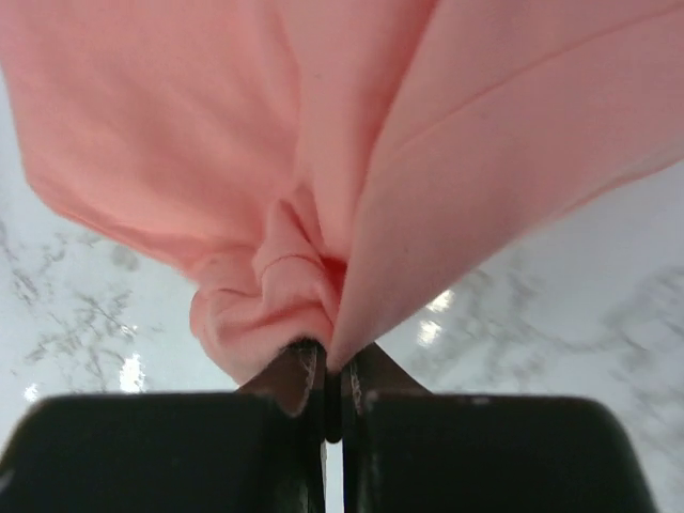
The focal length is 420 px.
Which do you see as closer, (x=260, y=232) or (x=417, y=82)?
(x=417, y=82)

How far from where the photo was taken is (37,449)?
3.2cm

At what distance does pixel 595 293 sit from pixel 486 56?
9.6 cm

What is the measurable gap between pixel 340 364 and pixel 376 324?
1.40 inches

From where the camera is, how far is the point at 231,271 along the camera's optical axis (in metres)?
0.153

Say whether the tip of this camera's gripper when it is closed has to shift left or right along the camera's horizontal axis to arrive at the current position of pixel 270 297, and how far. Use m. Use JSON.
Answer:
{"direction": "left", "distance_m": 0.021}

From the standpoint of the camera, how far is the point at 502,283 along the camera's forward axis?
162 millimetres

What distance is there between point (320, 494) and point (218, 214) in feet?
0.349

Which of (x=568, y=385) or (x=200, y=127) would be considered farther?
(x=568, y=385)

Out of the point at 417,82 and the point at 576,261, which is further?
the point at 576,261

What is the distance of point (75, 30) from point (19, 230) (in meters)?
0.099

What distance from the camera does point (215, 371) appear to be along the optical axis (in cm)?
20.2

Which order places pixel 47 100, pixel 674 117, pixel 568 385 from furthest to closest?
1. pixel 568 385
2. pixel 47 100
3. pixel 674 117

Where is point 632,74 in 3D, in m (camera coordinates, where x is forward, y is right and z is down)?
(0.126, 0.089, -0.056)

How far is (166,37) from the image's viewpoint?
0.458ft

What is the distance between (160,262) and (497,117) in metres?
0.135

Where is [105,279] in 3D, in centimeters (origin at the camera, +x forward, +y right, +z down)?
(19.2, -10.9, 1.0)

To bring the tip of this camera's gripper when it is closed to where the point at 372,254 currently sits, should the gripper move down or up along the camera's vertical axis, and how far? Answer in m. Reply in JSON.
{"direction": "up", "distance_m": 0.022}

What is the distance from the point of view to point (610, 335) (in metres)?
0.163

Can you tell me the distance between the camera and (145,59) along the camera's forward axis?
0.466 ft

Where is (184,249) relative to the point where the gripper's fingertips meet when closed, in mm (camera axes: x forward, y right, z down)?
(11, -58, -24)

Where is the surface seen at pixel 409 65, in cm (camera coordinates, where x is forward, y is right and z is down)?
(13.2, 2.2, -6.1)

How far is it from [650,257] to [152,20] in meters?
0.192

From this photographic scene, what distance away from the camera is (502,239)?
14.4cm

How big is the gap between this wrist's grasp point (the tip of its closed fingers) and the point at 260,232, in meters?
0.041

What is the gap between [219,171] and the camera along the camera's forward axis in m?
0.150

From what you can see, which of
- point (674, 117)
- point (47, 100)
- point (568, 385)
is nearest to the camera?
point (674, 117)
